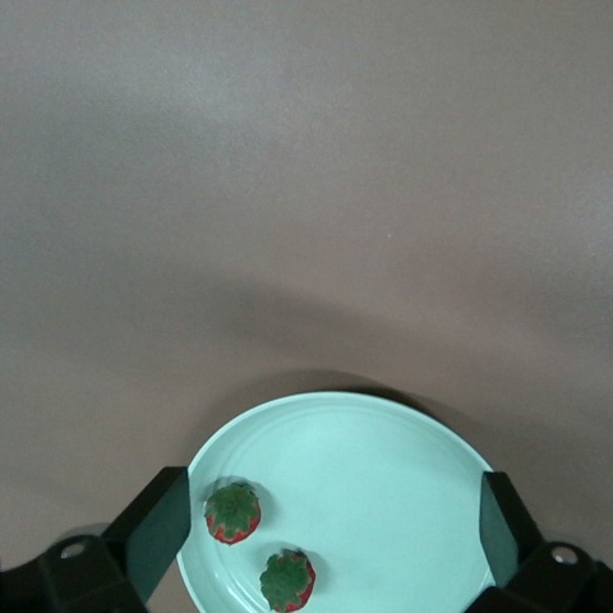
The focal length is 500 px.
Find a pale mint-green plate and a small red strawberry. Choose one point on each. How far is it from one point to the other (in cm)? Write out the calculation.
Pale mint-green plate: at (367, 484), depth: about 28.6 cm
Small red strawberry: at (233, 510), depth: about 27.9 cm
Offset in the image plane: about 7.7 cm
Depth offset = 28.6 - 27.9 = 0.7 cm
Distance = sqrt(offset in the image plane^2 + depth offset^2) = sqrt(7.7^2 + 0.7^2) = 7.7 cm
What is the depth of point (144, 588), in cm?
11.9
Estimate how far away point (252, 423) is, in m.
0.274
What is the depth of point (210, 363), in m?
0.289
